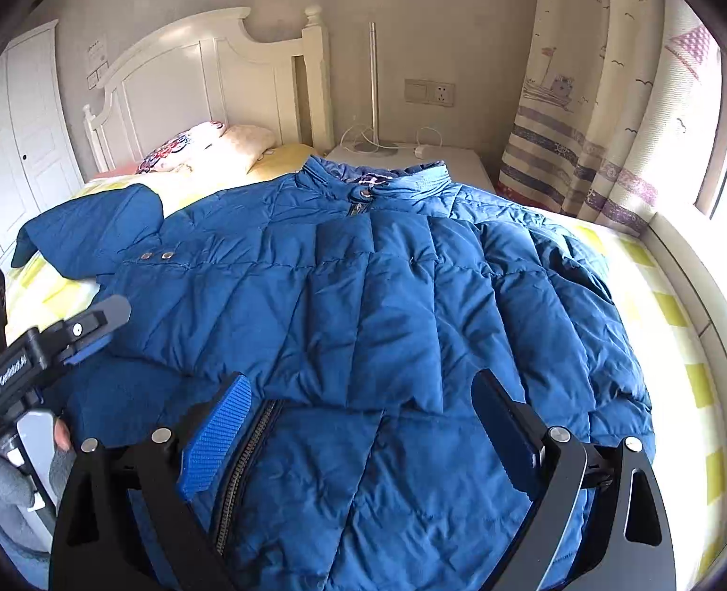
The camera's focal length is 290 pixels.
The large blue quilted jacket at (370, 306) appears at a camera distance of 17.3 cm.
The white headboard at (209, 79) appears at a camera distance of 79.6 cm.
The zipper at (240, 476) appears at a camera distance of 12.2 cm.
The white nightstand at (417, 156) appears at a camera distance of 82.7 cm.
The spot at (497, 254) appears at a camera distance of 22.3 cm.
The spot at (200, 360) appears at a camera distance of 16.1 cm.
